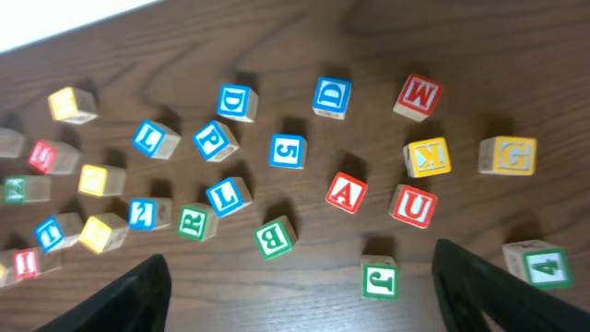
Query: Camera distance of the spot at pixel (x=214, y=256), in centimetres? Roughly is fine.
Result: 32
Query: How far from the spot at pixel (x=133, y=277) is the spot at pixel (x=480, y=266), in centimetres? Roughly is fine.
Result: 9
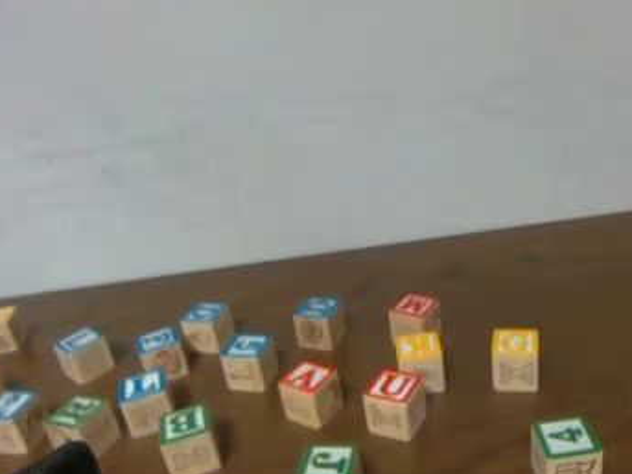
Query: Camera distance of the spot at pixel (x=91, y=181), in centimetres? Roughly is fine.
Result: 62
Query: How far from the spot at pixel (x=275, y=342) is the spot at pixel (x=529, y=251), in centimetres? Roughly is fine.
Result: 26
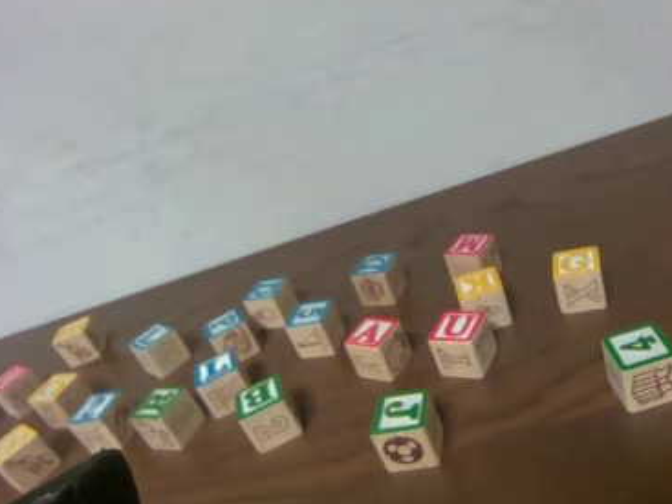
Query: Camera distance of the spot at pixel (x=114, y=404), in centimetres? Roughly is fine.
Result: 44
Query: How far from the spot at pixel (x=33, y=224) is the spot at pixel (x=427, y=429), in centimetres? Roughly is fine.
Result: 51
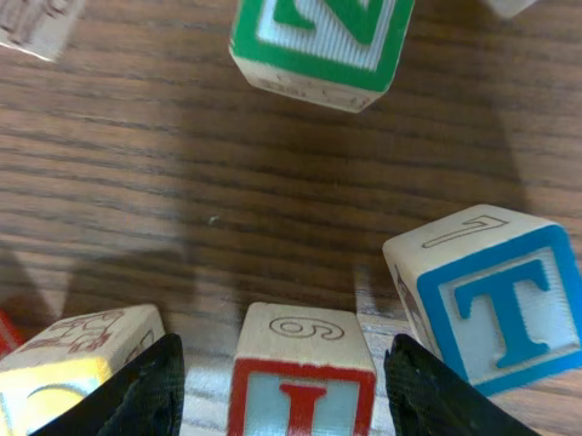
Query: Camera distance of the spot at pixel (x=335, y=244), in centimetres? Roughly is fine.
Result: 11
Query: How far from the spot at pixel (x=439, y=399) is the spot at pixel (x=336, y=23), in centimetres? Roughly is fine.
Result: 7
